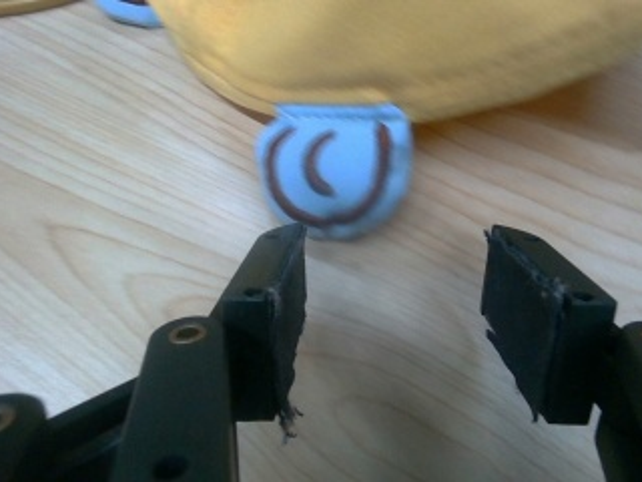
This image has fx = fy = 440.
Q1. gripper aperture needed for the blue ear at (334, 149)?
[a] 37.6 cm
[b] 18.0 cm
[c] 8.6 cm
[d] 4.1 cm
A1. d

